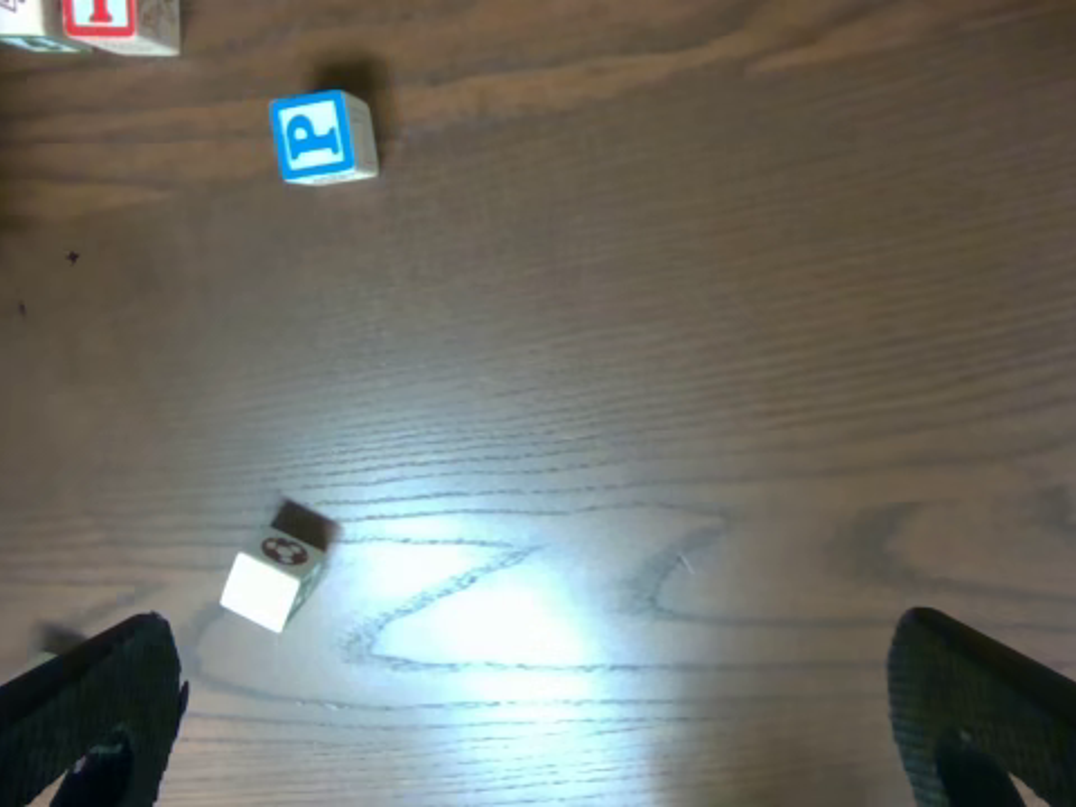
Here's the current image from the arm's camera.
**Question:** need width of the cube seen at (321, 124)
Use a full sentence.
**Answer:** For the cube seen at (321, 124), the width is 0.037 metres.

